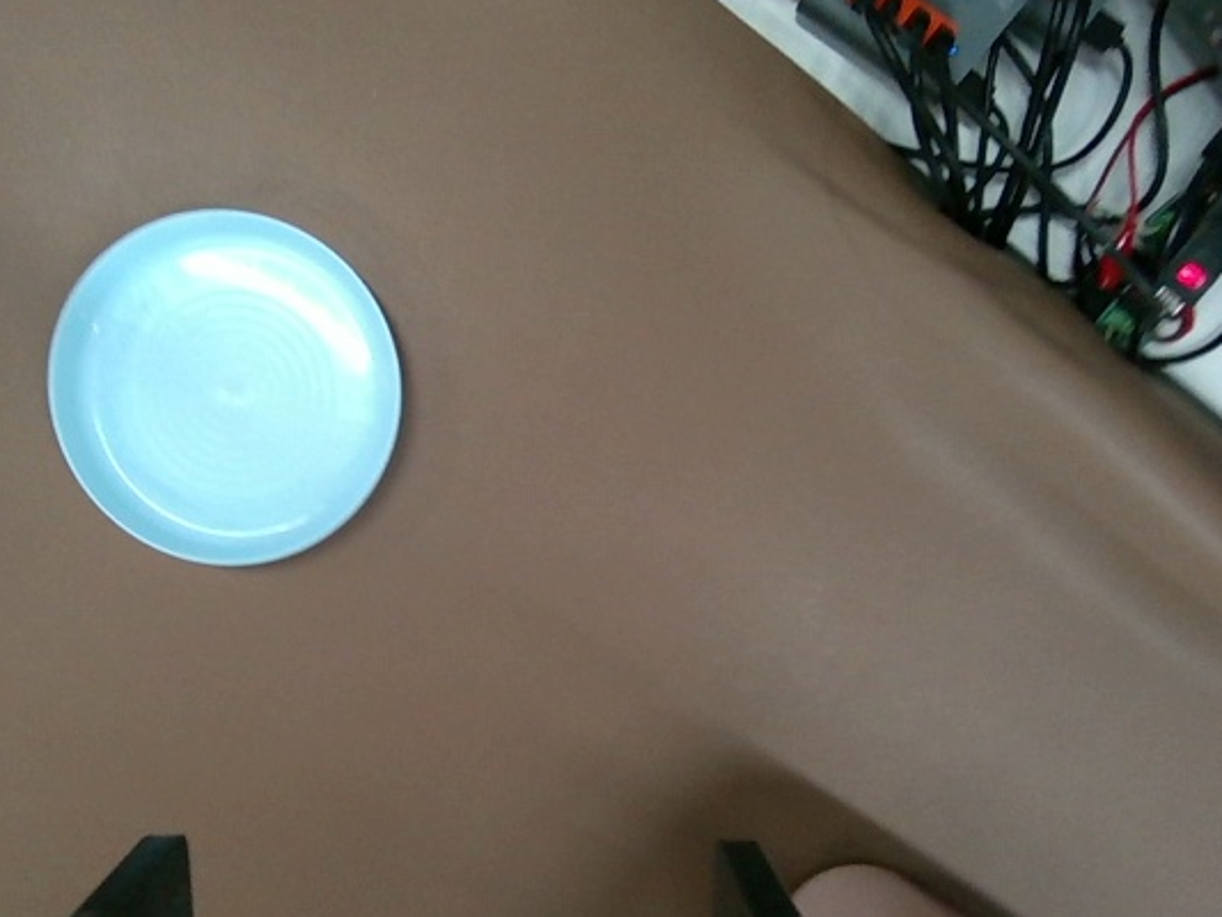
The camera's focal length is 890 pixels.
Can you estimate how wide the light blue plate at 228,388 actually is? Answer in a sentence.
Side to side, the width of the light blue plate at 228,388 is about 18.5 cm.

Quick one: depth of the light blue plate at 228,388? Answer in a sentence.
The light blue plate at 228,388 lies at roughly 48.0 cm from the camera.

